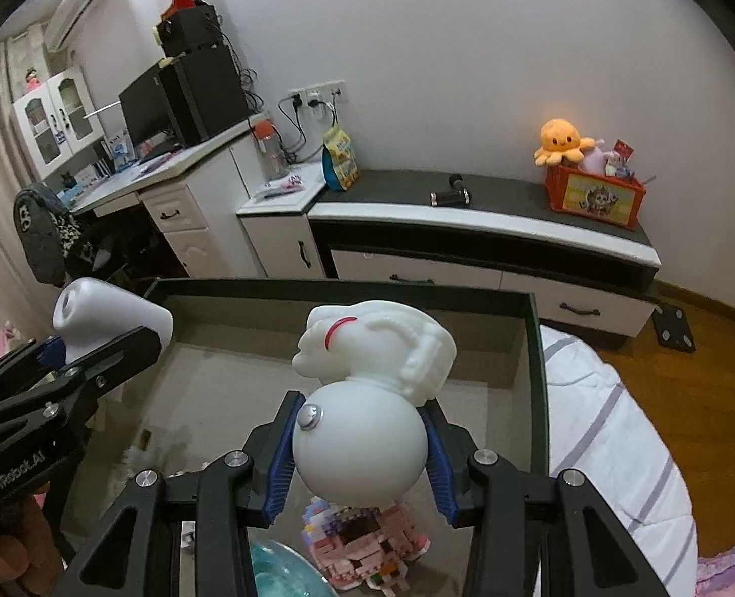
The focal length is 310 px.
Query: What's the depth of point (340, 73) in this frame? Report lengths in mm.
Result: 916 millimeters.
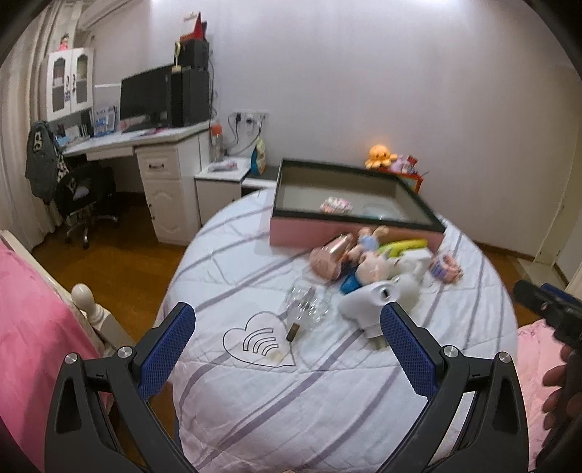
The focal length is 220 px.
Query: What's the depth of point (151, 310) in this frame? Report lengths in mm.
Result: 945 millimeters.
